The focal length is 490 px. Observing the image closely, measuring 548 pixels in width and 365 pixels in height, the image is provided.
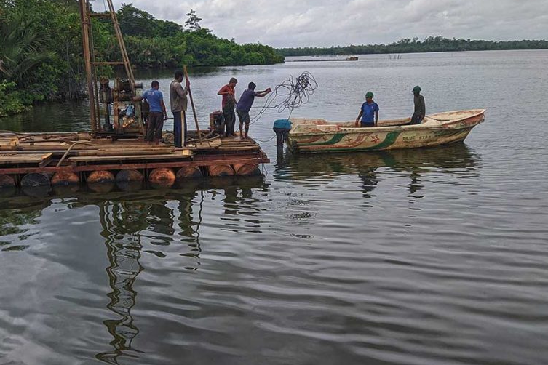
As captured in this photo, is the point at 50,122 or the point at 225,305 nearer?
the point at 225,305

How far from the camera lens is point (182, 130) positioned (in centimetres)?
1262

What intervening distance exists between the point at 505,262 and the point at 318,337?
128 inches

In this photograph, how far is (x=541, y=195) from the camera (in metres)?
10.5

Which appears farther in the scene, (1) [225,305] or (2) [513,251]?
(2) [513,251]

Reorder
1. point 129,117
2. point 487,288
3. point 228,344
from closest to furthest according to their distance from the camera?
point 228,344
point 487,288
point 129,117

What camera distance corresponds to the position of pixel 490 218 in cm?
895

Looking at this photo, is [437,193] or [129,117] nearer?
[437,193]

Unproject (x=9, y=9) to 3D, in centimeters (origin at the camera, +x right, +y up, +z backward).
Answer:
(-1660, 1082, -3005)

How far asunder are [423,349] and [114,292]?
12.2 feet

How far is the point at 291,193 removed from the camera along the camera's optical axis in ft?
36.9

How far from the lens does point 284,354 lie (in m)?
4.96

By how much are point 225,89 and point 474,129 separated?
37.5 feet

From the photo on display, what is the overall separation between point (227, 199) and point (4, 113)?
66.9 ft

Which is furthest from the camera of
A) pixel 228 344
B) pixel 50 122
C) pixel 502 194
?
pixel 50 122

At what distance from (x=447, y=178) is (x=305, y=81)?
16.6ft

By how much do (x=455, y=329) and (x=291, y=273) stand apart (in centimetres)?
221

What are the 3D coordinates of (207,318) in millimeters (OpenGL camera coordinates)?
(-750, -1528, -5647)

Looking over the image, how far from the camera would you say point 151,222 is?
9.18 meters

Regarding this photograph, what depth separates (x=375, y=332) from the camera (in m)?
5.30

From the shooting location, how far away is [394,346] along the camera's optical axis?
199 inches

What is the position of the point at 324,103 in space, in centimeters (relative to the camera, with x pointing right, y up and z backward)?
(344, 535, -3323)

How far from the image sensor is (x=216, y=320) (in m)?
5.59
